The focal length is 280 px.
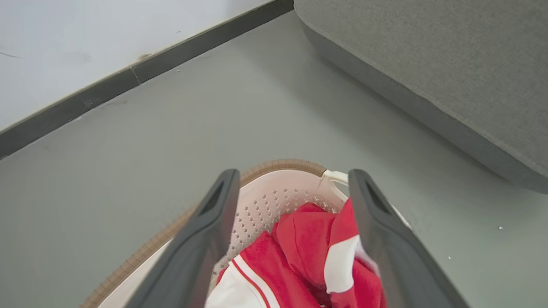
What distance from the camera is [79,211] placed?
0.476 m

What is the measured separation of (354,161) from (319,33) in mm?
252

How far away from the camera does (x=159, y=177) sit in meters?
0.502

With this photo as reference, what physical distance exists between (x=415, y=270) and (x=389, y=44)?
1.337ft

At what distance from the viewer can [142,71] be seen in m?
0.620

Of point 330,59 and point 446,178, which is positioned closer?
point 446,178

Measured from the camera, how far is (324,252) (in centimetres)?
26.5

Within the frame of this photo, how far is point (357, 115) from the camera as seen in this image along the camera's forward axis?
21.57 inches

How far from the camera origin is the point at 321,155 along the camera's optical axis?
0.501 meters

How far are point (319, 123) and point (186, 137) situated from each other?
0.862ft

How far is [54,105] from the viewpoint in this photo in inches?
21.86

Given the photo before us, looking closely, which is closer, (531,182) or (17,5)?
(531,182)

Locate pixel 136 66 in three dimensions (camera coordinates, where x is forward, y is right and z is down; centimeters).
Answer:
(60.7, -29.2, -18.7)

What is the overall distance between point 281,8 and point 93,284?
728 mm

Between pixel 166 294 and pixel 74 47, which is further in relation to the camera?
pixel 74 47

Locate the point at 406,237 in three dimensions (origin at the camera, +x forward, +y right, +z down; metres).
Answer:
(0.069, 0.035, 0.022)

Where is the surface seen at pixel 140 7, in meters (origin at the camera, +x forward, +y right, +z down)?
(0.541, -0.255, -0.281)

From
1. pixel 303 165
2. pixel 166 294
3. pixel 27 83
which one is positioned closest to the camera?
pixel 166 294

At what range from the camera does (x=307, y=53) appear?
0.662 m

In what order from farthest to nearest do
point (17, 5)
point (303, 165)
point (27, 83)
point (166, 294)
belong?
point (27, 83)
point (17, 5)
point (303, 165)
point (166, 294)

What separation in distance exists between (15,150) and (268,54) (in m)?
0.555

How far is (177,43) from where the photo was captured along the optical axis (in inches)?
24.88

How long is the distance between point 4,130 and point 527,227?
94.1 centimetres
